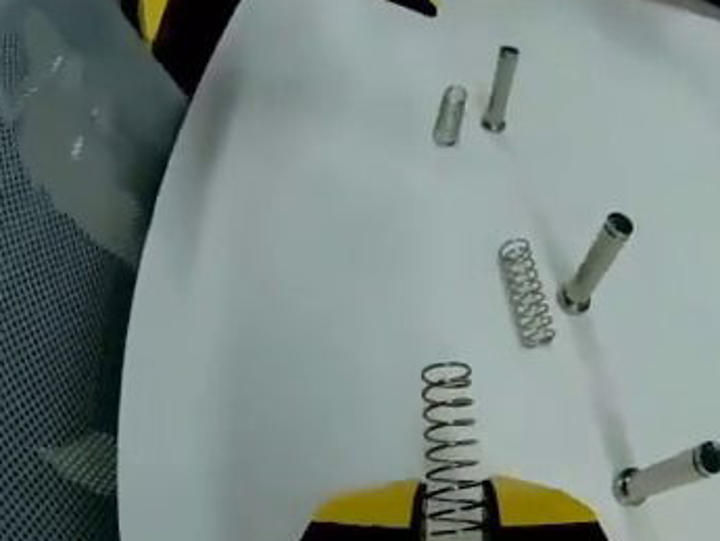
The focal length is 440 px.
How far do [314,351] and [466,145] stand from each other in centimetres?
16.1

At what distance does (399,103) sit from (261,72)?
126 millimetres

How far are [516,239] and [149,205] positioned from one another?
23.2cm

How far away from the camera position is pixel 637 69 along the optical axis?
1.123 ft

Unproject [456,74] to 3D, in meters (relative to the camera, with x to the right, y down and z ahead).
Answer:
(0.070, -0.156, 0.319)

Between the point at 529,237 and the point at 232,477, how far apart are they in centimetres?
18.3

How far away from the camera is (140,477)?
15.7cm

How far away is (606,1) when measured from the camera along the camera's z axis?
1.544 feet

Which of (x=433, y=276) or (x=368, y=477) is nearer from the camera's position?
(x=368, y=477)

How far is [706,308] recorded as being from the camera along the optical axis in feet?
0.61

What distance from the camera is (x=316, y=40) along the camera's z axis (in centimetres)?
36.4

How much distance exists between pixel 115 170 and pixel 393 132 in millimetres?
183

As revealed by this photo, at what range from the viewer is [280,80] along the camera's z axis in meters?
0.32

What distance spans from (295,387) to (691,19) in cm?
77.1

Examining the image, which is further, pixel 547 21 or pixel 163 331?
pixel 547 21

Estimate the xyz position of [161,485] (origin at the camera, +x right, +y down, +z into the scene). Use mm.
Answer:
(-86, 86, 155)

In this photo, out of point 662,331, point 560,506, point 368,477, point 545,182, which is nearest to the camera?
point 560,506

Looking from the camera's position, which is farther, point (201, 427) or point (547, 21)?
point (547, 21)

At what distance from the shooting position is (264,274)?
0.21 m

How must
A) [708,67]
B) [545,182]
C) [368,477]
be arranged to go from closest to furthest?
[368,477] → [545,182] → [708,67]

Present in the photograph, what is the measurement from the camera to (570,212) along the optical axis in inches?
9.00

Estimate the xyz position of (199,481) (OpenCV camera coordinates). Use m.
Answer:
(-0.068, 0.083, 0.157)

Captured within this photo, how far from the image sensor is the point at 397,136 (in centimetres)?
27.1
